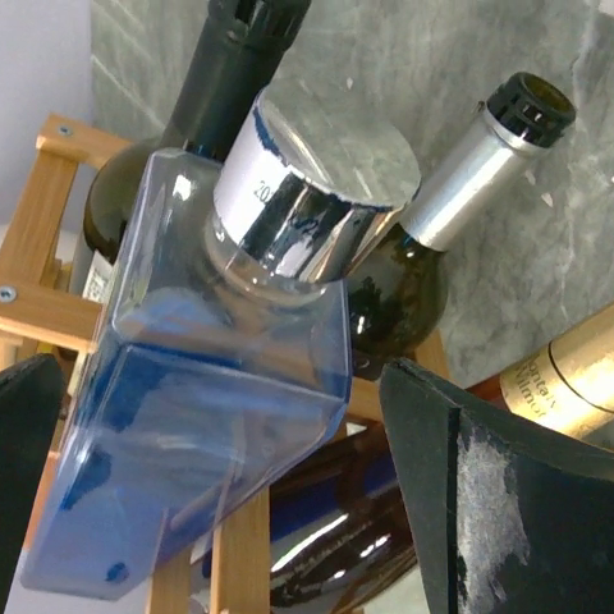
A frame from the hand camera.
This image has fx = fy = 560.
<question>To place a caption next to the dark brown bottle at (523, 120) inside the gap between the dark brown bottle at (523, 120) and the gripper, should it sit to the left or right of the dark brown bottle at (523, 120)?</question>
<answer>left</answer>
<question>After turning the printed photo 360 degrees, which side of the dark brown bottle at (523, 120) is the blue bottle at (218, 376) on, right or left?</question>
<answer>left</answer>
